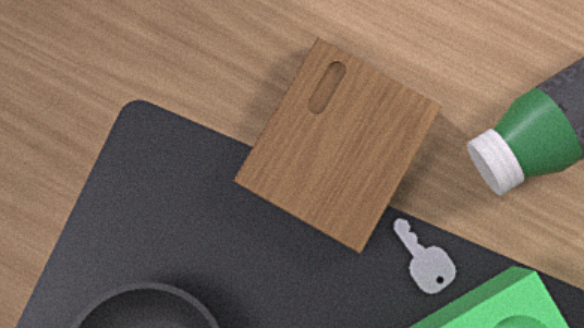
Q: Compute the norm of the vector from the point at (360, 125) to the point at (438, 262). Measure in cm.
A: 7.9
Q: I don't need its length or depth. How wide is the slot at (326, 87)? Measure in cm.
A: 0.9
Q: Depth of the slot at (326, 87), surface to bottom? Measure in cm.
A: 0.4
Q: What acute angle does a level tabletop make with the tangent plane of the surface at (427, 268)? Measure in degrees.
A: 0
